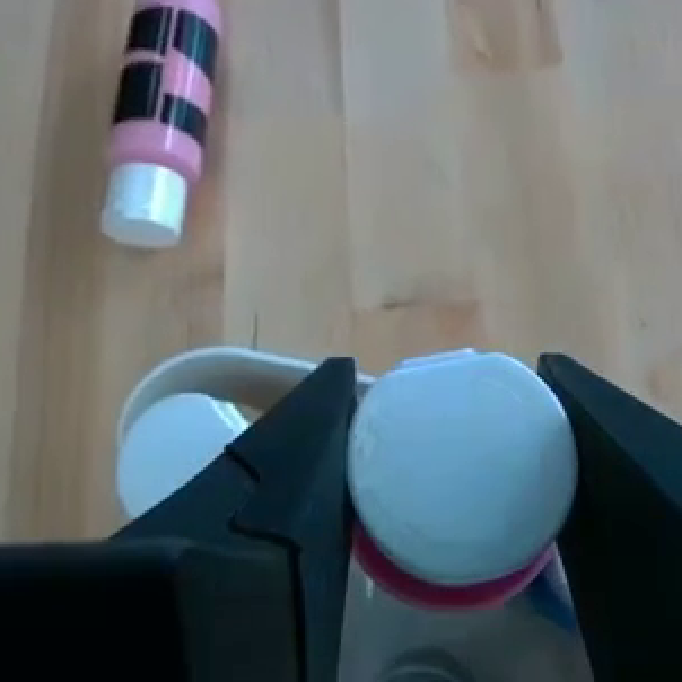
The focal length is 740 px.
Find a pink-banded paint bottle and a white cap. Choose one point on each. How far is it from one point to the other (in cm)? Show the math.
Pink-banded paint bottle: at (165, 82), depth: about 26.0 cm
White cap: at (147, 199), depth: about 24.8 cm
Difference in the image plane: about 4.3 cm
Depth difference = 26.0 - 24.8 = 1.2 cm
Distance = sqrt(difference in the image plane^2 + depth difference^2) = sqrt(4.3^2 + 1.2^2) = 4.5 cm
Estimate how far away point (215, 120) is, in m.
0.291
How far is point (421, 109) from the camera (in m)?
0.285
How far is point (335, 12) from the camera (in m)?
0.307
